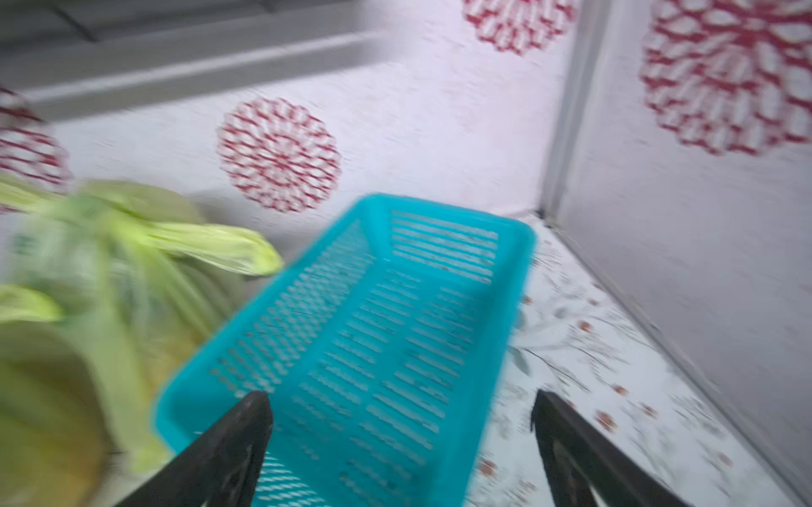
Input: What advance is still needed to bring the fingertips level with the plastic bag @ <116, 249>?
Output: 15.5 cm
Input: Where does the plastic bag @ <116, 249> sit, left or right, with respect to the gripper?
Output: left
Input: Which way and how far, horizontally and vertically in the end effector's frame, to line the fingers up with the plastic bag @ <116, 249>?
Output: left: 25.0 cm, down: 2.2 cm
